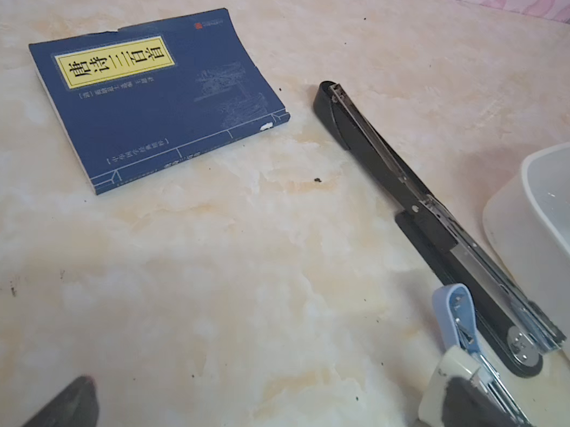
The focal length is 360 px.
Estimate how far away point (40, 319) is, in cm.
21.6
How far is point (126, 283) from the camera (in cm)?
23.9
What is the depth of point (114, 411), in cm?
20.3
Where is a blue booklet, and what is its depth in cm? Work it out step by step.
Position in the image: (159, 92)
Edges: (60, 120), (245, 50)
Span in pixels = sqrt((245 - 60)^2 + (120 - 50)^2) = 198 px
Real span ≈ 18.1 cm
Distance = focal length * real span / span in pixels = 360 * 18.1 / 198 = 32.9 cm
